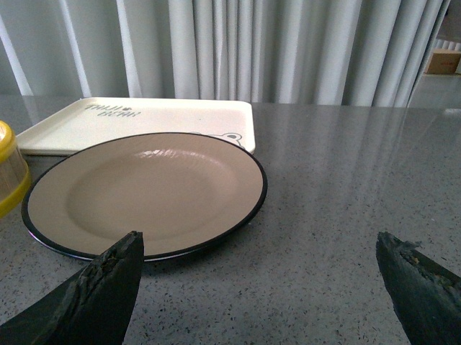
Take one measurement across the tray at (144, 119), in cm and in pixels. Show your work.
True size ≈ 38.9 cm
Edge pixels: (31, 127), (253, 124)
Size in pixels = √((253 - 31)² + (127 - 124)²) = 222 px
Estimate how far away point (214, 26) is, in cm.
60.8
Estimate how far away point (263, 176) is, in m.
0.29
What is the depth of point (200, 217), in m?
0.29
